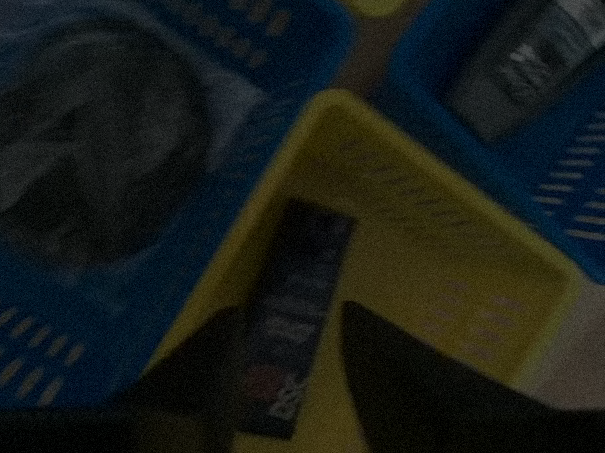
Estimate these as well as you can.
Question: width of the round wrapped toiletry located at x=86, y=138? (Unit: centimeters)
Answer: 7.6

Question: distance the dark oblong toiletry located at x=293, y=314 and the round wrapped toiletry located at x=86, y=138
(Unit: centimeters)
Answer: 10.4

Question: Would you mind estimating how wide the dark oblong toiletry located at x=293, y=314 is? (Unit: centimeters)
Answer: 3.0

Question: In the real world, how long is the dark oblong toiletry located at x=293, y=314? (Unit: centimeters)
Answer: 9.0

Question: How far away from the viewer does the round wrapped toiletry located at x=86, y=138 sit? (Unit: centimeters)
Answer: 16.3

